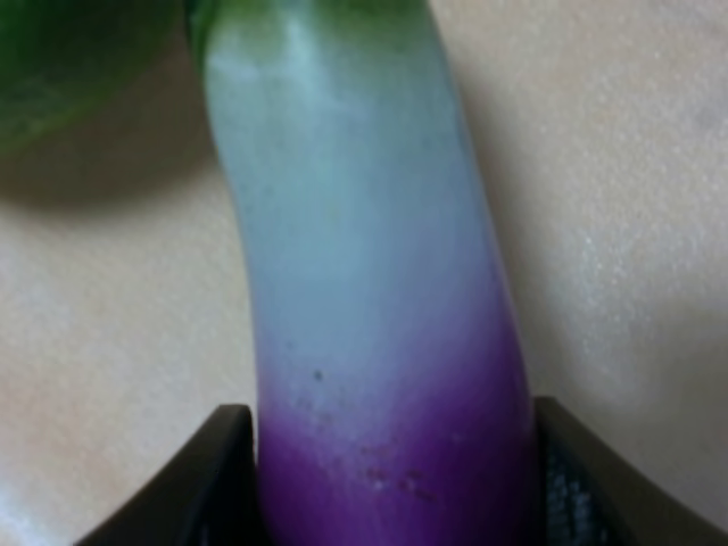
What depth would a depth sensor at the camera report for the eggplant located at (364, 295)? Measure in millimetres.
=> About 90 millimeters from the camera.
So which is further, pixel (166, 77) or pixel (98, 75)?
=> pixel (166, 77)
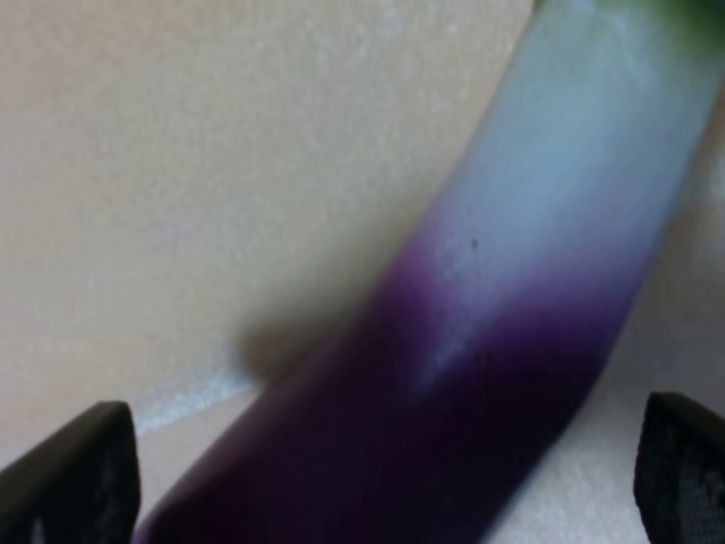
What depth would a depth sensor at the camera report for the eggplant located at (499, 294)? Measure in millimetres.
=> About 105 millimeters from the camera.
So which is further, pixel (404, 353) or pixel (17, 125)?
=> pixel (17, 125)
